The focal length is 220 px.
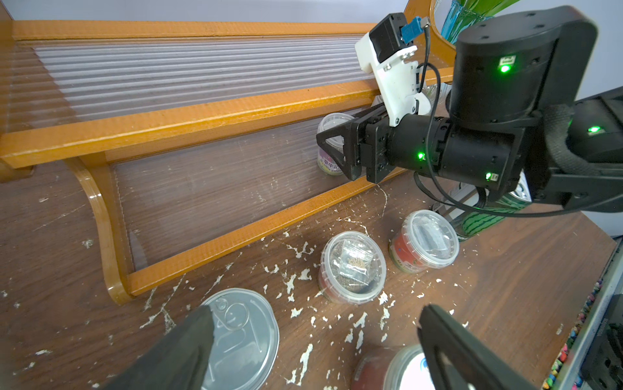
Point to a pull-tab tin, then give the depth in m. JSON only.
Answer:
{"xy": [242, 334], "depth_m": 0.180}

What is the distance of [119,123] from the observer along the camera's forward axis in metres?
0.14

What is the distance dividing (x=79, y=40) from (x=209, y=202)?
182mm

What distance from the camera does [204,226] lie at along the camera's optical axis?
276 millimetres

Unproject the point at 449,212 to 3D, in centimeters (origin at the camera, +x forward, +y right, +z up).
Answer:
(33.3, 20.6, -2.9)

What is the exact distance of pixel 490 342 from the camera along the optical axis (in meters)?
0.28

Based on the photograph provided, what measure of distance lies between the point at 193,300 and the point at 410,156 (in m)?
0.27

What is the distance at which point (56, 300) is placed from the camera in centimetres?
20.9

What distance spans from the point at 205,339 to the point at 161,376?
26mm

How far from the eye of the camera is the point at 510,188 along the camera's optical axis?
183 mm

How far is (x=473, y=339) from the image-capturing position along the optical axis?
6.7cm

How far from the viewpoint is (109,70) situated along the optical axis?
0.574 ft

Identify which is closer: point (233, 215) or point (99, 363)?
point (99, 363)

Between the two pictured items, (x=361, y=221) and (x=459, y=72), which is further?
(x=361, y=221)

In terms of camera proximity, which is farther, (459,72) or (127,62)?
(127,62)

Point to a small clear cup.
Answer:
[332,122]

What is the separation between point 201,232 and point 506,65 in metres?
0.32

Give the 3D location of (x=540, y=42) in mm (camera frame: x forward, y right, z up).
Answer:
(132, 136, 85)

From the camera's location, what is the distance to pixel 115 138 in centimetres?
13.7
